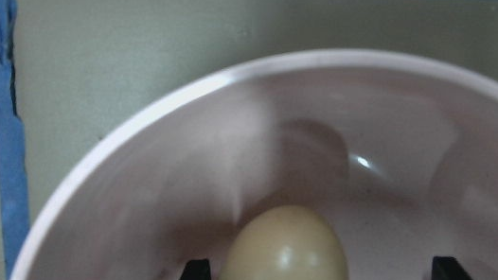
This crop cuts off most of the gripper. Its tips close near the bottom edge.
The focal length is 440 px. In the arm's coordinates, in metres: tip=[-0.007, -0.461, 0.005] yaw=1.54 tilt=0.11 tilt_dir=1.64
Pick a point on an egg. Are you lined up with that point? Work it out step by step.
Egg: pixel (282, 279)
Going straight down, the gripper lands at: (318, 277)
Gap right in the image ≈ -0.015 m
Gap up in the image ≈ 0.015 m
Image right, in the arm's axes = (cos(yaw), sin(yaw)) = (cos(1.54), sin(1.54)) = (0.031, 1.000)
Image up, in the arm's axes = (-sin(yaw), cos(yaw)) = (-1.000, 0.031)
Move = gap right × image right + gap up × image up = -0.015 × (0.031, 1.000) + 0.015 × (-1.000, 0.031) = (-0.015, -0.015) m
Goal = tip + move = (-0.007, -0.461) + (-0.015, -0.015) = (-0.022, -0.476) m
Length of the move = √((-0.015)² + (-0.015)²) = 0.021 m
Lined up (within 0.02 m)? 0.021 ≥ 0.02, so no
